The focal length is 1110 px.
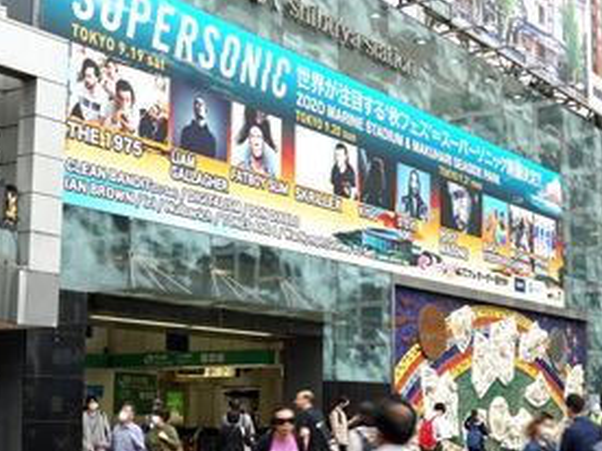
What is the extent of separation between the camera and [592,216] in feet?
115

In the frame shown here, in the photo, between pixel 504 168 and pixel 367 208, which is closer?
pixel 367 208

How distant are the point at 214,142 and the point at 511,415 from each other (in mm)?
12551

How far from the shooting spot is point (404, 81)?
26.8m

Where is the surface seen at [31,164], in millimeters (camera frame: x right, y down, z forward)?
(-4063, -919, 17044)

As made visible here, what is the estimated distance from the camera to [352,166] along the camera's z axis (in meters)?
24.4

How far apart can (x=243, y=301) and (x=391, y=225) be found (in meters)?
5.95

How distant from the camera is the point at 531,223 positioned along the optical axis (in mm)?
31415

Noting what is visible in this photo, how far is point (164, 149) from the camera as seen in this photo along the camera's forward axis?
64.9 ft

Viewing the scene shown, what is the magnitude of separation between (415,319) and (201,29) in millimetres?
8764

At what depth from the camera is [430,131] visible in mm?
27357

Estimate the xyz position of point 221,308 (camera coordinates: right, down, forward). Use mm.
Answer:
(-1498, 1571, 21021)

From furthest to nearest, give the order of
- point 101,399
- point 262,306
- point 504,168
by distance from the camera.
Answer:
point 504,168, point 101,399, point 262,306

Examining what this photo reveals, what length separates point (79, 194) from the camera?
18034mm

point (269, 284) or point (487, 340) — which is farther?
point (487, 340)

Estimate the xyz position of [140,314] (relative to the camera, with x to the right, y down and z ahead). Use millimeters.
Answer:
(-2831, 1588, 19771)

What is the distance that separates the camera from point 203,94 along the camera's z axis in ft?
68.2

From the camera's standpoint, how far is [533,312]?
30685 mm

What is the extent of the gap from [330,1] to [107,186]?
335 inches

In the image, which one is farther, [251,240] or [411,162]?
[411,162]

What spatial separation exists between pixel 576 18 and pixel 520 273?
10.5 metres

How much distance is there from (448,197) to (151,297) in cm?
1065

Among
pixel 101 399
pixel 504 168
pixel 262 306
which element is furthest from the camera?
pixel 504 168
